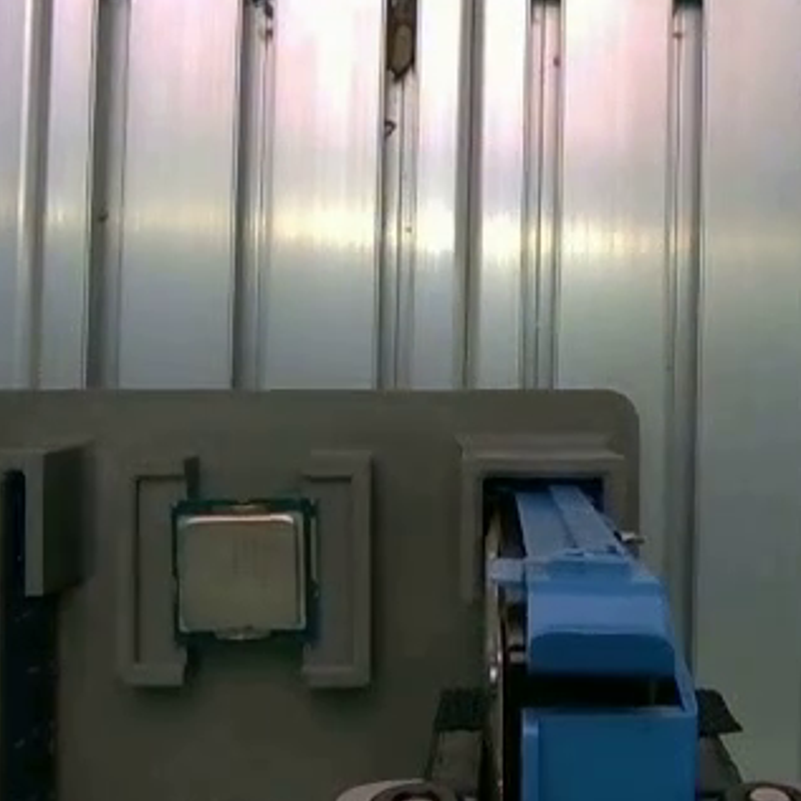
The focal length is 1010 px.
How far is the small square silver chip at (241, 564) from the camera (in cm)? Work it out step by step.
Physical span ~ 3.4 cm
Edges: (241, 504), (241, 638)
Span in pixels = 638 - 504 = 134 px
Distance = focal length * physical span / span in pixels = 1010 * 3.4 / 134 = 25.6 cm
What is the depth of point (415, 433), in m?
0.27
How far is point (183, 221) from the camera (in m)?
0.28
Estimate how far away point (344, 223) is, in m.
0.28
